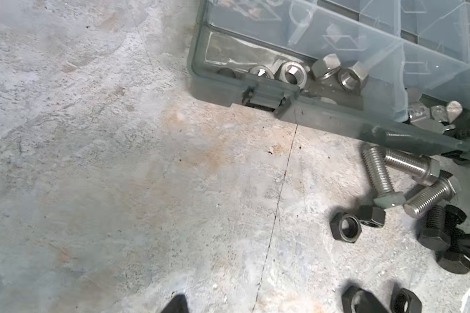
Q: From the camera's view, which side of the silver screw located at (444,189), left or right, is nearer to the gripper?
A: left
Q: If this image were rotated 180 degrees, which side of the gripper would the silver screw located at (444,189) be on, right or left?
A: left
Q: Is the pixel column number of the black nut located at (407,307) lower than that of the image's centre column?
A: no
